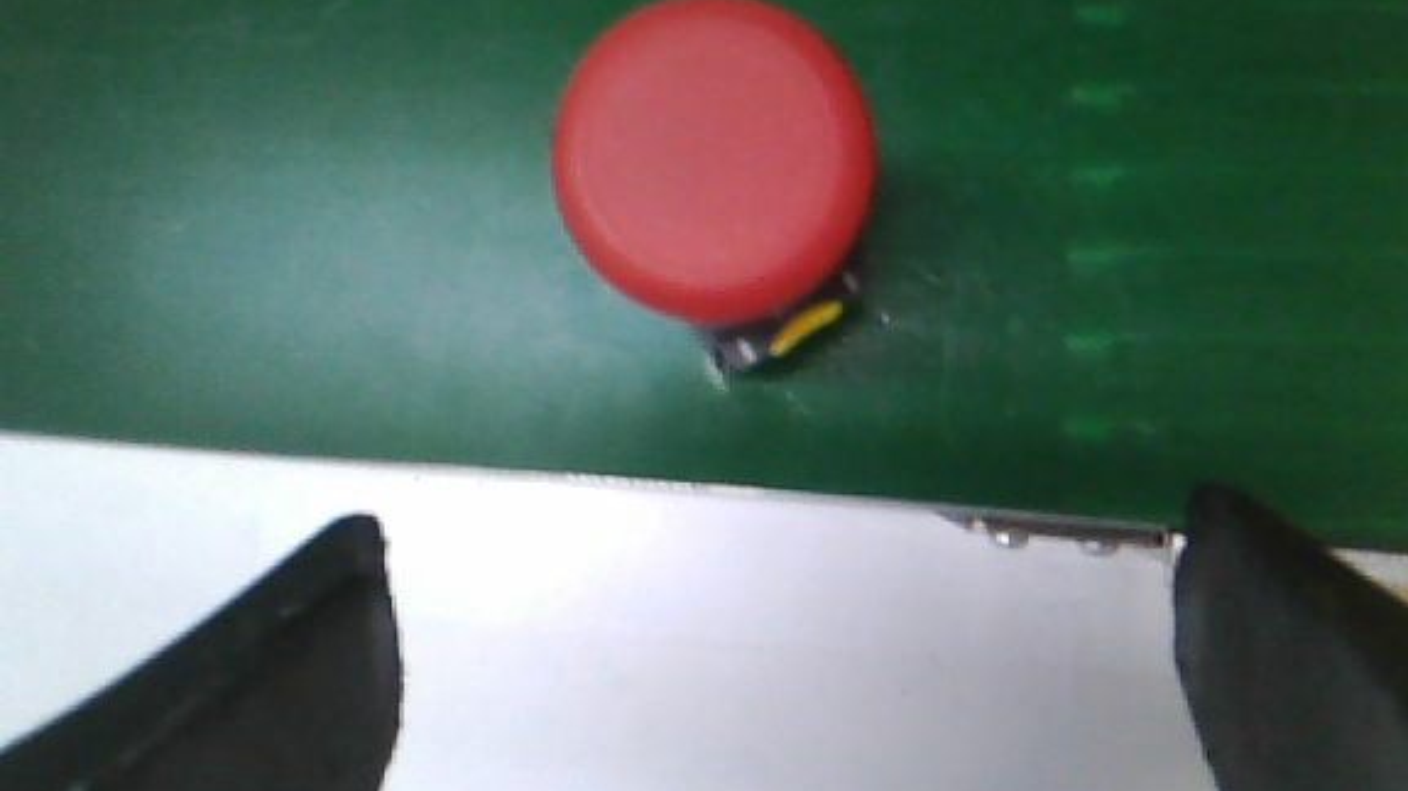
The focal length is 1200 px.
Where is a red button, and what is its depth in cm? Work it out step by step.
Pixel: (716, 135)
Opposite edges: (561, 105), (868, 208)
Size in pixels = √((868 − 561)² + (208 − 105)²) = 324 px
Actual size ≈ 3.5 cm
Depth = focal length × actual size / size in pixels = 1200 × 3.5 / 324 = 13.0 cm
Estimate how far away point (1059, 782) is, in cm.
26.5
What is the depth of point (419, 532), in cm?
27.5
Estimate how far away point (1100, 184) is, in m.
0.215
